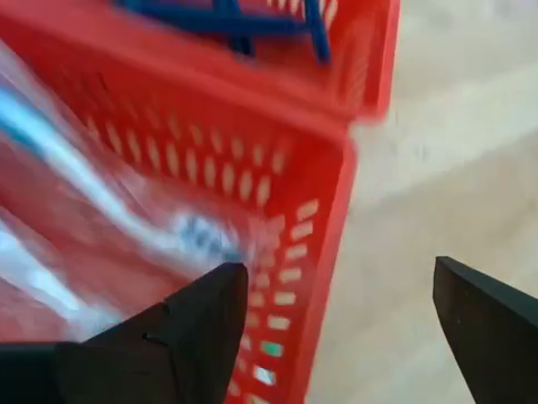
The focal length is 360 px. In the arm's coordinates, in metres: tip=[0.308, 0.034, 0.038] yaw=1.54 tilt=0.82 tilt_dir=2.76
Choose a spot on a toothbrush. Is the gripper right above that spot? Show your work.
Toothbrush: at (206, 248)
Spot straight below the gripper: (290, 294)
Error right in the image ≈ -0.036 m
Error up in the image ≈ 0.015 m
Image right, in the arm's axes = (cos(yaw), sin(yaw)) = (cos(1.54), sin(1.54)) = (0.031, 1.000)
Image up, in the arm's axes = (-sin(yaw), cos(yaw)) = (-1.000, 0.031)
Move = error right * image right + error up * image up = -0.036 * (0.031, 1.000) + 0.015 * (-1.000, 0.031) = (-0.016, -0.036) m
Target = tip + move = (0.308, 0.034) + (-0.016, -0.036) = (0.292, -0.002) m
Distance to move = sqrt((-0.016)^2 + (-0.036)^2) = 0.039 m
Lined up (within 0.02 m)? 0.039 >= 0.02, so no
